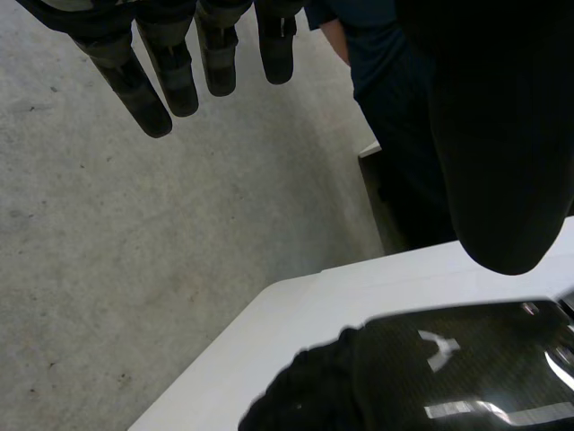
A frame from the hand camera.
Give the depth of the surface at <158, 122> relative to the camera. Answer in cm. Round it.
The camera is 18cm from the surface at <158, 122>.
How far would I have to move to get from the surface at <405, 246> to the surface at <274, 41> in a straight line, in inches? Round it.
~64in
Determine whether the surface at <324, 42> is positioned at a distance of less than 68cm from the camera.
Nope
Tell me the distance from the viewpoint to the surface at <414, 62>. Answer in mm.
994mm, roughly.
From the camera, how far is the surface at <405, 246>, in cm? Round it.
Roughly 167cm from the viewpoint.
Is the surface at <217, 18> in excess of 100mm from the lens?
Yep
